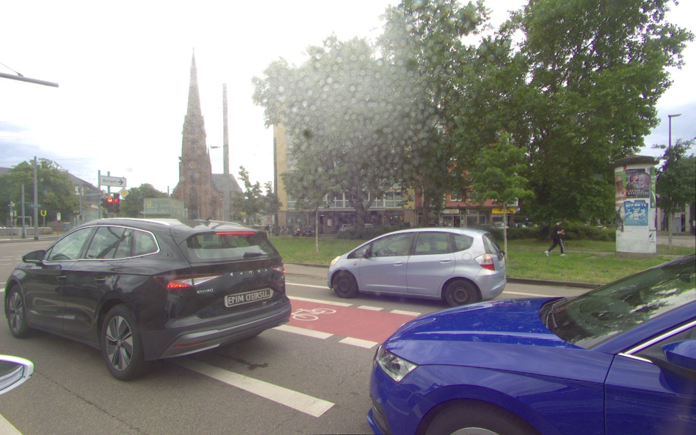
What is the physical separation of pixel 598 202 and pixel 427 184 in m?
12.6

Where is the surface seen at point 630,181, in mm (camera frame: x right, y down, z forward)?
(11886, -1716, 15008)

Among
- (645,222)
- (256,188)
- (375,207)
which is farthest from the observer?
(375,207)

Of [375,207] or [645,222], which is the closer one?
[645,222]

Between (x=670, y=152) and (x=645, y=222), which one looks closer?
(x=645, y=222)

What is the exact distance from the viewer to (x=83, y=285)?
3952 mm

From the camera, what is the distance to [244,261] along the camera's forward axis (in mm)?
3743

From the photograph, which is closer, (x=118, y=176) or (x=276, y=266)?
(x=276, y=266)

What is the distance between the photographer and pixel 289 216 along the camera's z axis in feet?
168

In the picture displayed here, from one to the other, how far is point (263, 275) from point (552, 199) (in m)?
26.2

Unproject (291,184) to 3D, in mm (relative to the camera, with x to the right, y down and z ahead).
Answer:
(-6461, -4354, 40352)

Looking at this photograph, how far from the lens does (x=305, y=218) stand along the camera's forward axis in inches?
2017

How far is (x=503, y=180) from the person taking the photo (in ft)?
44.5

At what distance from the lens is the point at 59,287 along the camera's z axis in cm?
418

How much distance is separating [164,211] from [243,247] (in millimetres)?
37857

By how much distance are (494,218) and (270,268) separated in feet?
175

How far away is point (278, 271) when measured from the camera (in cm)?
437

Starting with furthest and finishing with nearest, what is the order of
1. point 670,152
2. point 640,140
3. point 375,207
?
point 375,207 → point 640,140 → point 670,152

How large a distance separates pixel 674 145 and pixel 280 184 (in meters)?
41.8

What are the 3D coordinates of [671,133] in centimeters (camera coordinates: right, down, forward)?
(2188, -591, 2408)

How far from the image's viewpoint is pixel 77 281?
13.2 ft

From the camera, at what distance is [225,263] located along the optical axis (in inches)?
142

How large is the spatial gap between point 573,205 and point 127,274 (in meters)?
26.8
